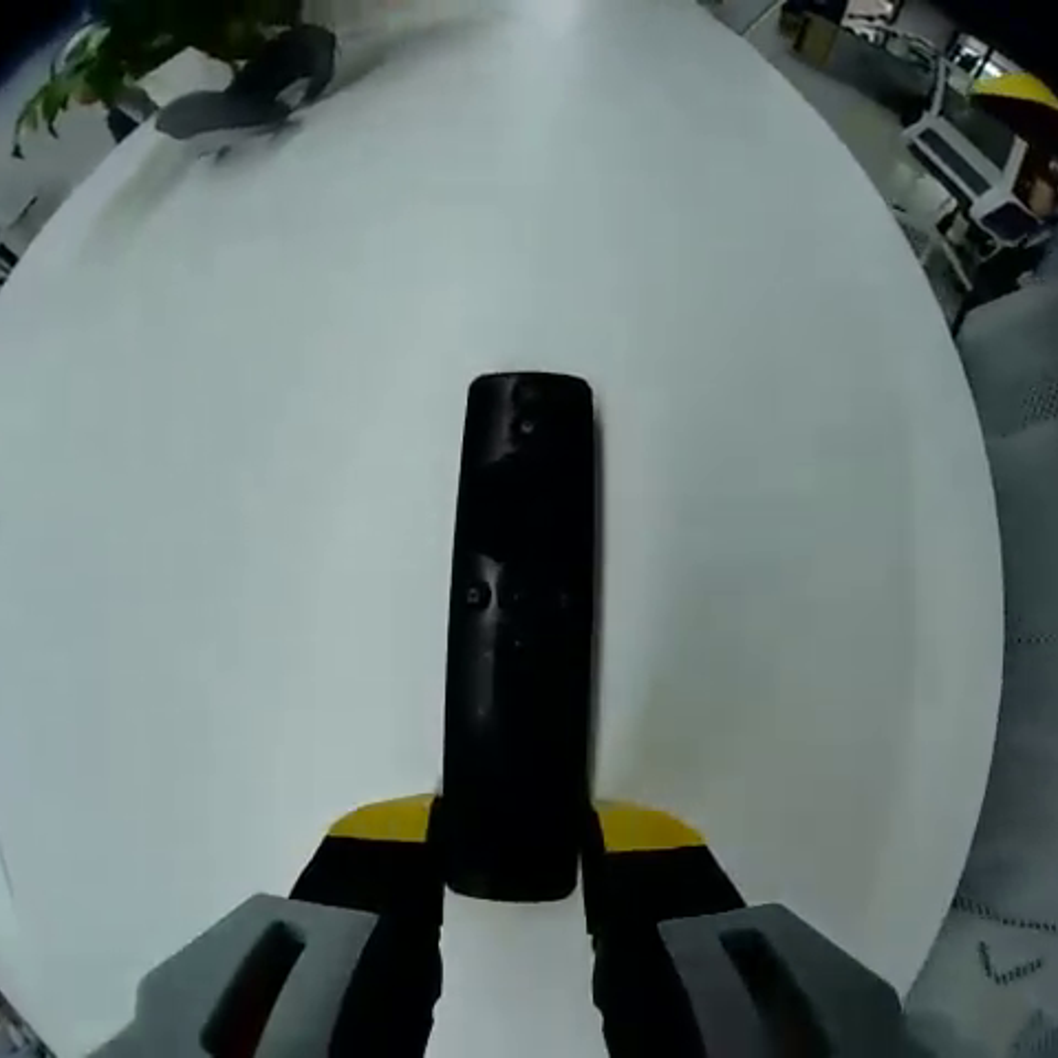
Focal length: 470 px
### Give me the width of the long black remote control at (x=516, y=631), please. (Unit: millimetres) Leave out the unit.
37

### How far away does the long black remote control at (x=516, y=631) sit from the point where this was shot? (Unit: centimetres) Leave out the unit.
11.3

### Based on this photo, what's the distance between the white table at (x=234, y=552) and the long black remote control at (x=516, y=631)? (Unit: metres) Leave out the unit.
0.110

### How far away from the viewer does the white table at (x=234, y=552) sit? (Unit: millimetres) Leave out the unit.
147

